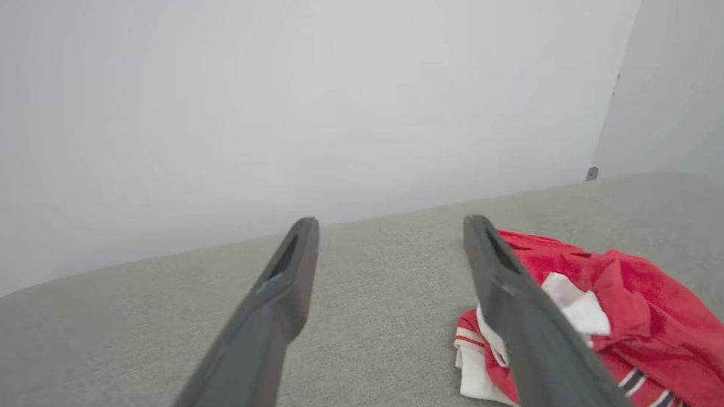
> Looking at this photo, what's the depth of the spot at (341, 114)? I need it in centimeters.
54.0
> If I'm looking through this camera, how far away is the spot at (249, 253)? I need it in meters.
0.437
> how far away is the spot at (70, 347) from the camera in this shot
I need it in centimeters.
35.1
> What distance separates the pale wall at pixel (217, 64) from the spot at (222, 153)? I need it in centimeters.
12.1
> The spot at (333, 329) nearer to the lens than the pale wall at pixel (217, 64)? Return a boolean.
true
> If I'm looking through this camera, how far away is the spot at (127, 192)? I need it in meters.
0.508
